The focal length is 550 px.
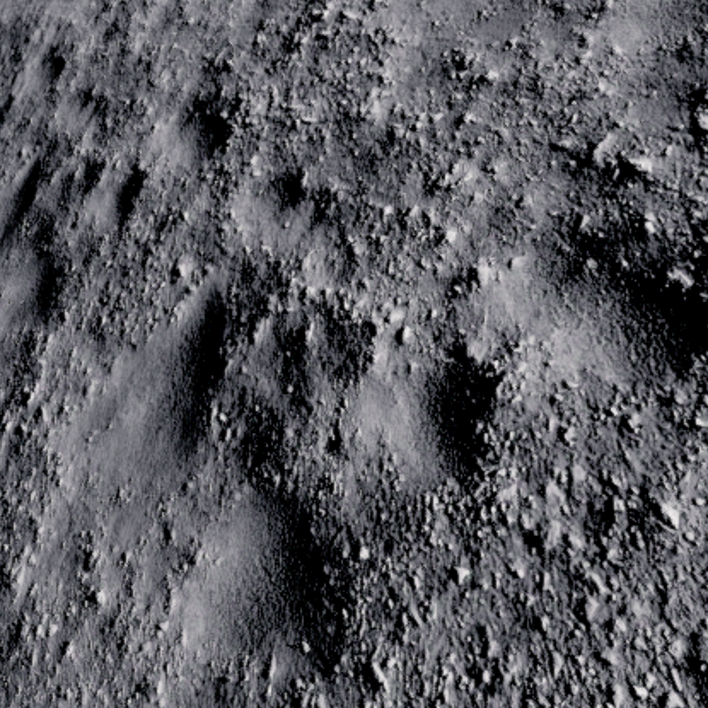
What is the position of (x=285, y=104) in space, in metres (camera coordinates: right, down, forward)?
(-0.54, -2.03, 4.65)

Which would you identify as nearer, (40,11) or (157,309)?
(157,309)

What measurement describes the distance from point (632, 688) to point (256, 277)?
3.19m

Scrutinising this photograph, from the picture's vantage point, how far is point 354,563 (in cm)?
263

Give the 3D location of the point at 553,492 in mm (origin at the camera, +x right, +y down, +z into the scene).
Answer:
(876, 608, 2300)

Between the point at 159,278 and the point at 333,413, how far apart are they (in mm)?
2212

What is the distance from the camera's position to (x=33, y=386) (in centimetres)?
478

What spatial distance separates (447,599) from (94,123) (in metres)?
6.32

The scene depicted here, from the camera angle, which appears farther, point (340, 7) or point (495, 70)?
point (340, 7)

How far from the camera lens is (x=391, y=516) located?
2.64 m

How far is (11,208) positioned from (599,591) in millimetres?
7056

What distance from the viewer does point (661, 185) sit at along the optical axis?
2.67 meters

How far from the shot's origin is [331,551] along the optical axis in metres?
2.72

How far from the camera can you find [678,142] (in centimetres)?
272

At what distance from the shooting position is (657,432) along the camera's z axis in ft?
7.19

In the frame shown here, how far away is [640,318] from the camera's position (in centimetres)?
244

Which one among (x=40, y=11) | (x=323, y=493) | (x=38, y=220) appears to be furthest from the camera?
(x=40, y=11)

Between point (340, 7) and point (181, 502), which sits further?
point (340, 7)

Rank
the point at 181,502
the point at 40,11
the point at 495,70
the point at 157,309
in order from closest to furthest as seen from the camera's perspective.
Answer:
the point at 181,502
the point at 495,70
the point at 157,309
the point at 40,11

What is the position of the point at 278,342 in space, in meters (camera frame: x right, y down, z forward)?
(-0.47, -0.07, 3.55)

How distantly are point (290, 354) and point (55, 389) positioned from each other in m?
2.34

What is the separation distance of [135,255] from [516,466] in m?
3.78

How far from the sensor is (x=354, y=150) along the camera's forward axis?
3.98m
